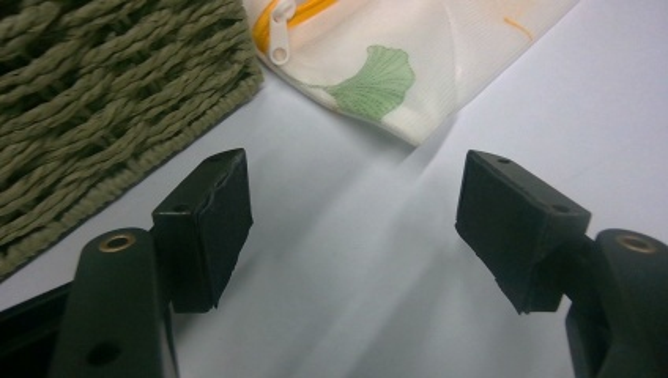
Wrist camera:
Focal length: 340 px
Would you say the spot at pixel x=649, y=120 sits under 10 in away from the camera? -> Yep.
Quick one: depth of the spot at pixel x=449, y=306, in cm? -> 10.7 cm.
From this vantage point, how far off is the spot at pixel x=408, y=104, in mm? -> 135 mm.
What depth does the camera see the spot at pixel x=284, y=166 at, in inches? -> 5.0 in.
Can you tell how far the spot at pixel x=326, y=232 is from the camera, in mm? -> 118 mm.
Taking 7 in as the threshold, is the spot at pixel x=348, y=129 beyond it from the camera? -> Nope.
